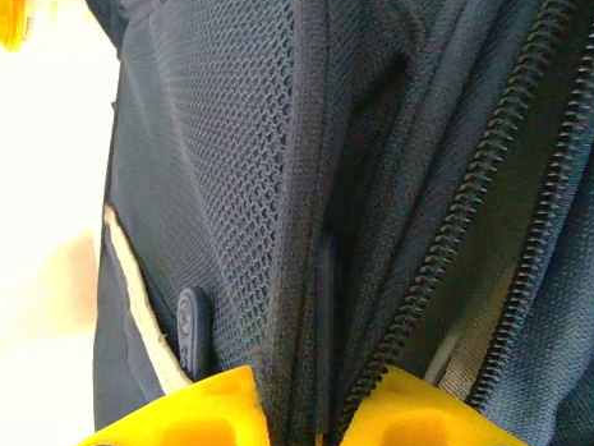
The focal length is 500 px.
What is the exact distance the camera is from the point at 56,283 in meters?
0.688

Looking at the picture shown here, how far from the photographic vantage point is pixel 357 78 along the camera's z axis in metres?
0.083

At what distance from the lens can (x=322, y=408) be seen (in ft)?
0.259

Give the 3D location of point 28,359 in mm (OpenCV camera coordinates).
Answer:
(-351, 178, 665)

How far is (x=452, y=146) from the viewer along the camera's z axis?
0.082 meters

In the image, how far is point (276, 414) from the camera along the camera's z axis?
7.9 centimetres

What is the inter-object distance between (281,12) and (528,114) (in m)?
0.045

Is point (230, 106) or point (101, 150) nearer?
point (230, 106)

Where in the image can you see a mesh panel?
[226, 145]

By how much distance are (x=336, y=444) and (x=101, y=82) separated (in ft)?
1.807

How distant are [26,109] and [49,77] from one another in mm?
56

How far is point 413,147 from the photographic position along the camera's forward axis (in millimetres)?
82

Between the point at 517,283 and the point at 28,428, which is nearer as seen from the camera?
the point at 517,283

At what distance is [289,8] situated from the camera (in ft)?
0.268

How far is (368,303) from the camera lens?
3.25 inches

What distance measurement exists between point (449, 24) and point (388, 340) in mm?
52

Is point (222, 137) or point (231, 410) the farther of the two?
point (222, 137)

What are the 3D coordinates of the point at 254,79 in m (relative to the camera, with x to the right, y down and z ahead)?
(-0.007, -0.025, 0.088)

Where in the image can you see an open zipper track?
(520, 170)
